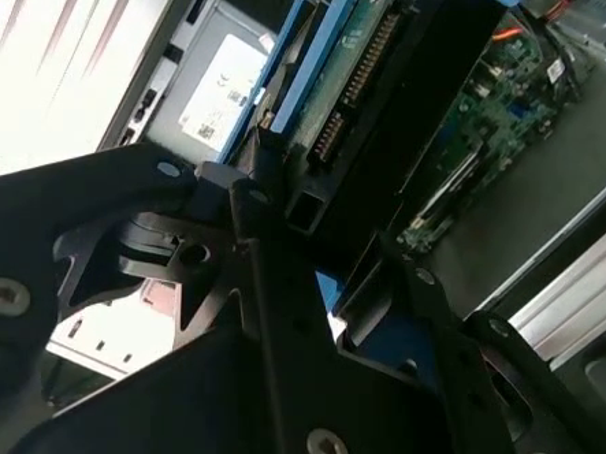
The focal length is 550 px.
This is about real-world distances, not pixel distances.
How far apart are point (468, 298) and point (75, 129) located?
0.422m

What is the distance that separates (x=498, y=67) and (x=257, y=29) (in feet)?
0.843

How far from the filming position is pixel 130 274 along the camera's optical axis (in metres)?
0.105

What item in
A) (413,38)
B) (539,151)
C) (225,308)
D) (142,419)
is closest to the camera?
(142,419)

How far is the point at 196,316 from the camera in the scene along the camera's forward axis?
0.103m

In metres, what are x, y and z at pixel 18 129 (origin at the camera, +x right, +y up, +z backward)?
(-0.295, 0.102, -0.547)

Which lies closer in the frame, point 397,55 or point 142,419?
point 142,419

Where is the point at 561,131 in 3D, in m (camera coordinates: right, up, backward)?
(0.244, 0.090, -0.519)

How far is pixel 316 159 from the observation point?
128mm

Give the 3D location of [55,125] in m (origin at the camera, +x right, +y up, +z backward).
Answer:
(-0.256, 0.105, -0.546)

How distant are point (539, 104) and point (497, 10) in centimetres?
45.8

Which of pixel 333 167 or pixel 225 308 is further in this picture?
pixel 333 167

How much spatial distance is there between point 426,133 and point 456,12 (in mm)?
26

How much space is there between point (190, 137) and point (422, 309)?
310 millimetres

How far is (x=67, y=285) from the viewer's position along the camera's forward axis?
0.092m

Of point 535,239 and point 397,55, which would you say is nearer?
point 397,55

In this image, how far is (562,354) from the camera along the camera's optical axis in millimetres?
745

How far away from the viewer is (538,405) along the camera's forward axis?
0.104 m

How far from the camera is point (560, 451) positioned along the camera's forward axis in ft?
0.321

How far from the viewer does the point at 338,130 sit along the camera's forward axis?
0.126m

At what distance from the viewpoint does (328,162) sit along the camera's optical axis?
12.7 centimetres

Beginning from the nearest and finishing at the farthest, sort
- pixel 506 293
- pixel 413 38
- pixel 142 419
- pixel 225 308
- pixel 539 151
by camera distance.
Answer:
pixel 142 419 < pixel 225 308 < pixel 413 38 < pixel 506 293 < pixel 539 151

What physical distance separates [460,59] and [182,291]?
0.077 meters
